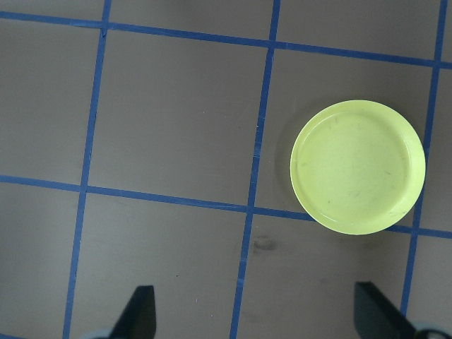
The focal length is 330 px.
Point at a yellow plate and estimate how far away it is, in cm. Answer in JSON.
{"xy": [358, 158], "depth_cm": 46.2}
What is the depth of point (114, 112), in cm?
47.1
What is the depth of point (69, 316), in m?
0.48
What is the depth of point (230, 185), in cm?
46.9
